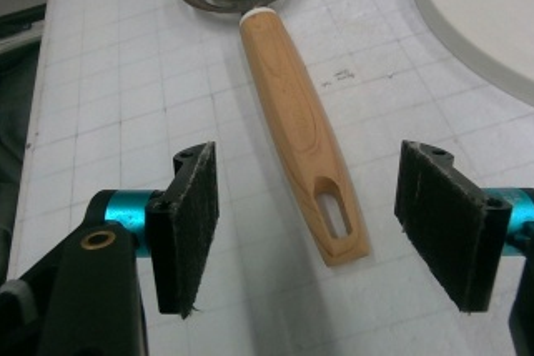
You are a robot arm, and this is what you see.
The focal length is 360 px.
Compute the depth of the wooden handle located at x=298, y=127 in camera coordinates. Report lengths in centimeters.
14.0
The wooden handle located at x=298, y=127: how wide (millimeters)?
21
